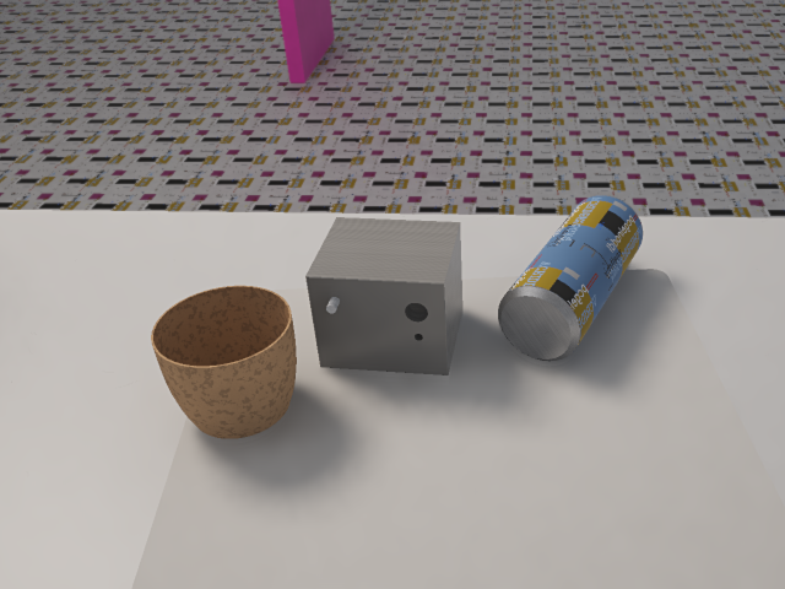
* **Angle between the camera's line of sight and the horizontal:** 34°
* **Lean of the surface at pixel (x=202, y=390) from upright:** 3°
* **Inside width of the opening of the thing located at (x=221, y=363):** 72mm
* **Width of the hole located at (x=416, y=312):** 13mm
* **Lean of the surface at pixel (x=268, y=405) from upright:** 12°
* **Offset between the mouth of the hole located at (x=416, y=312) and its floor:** 9mm
